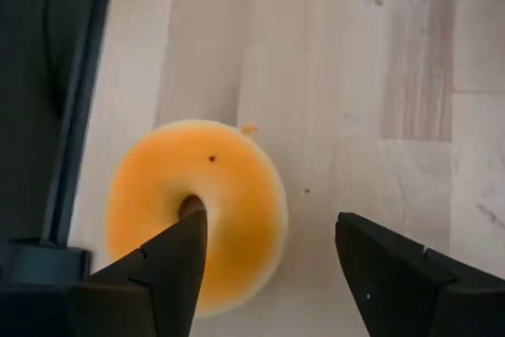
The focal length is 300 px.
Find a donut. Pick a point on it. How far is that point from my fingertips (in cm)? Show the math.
Where the fingertips would meet: at (270, 221), depth ~ 10.9 cm
Donut: at (196, 159), depth ~ 11.8 cm
Forward = object depth - fingertip depth = 11.8 - 10.9 = 0.9 cm
Right of the fingertips ~ -2.8 cm
Down from the fingertips ~ -2.3 cm
Distance = sqrt(forward**2 + right**2 + down**2) = sqrt(0.9**2 + (-2.8)**2 + (-2.3)**2) = 3.7 cm
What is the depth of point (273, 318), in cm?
12.9
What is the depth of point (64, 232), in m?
0.165
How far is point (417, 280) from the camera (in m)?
0.063
